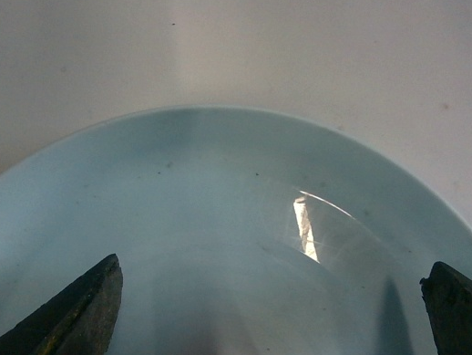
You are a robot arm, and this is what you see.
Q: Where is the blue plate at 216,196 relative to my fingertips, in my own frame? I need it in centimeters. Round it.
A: 2 left, 1 up, 3 forward
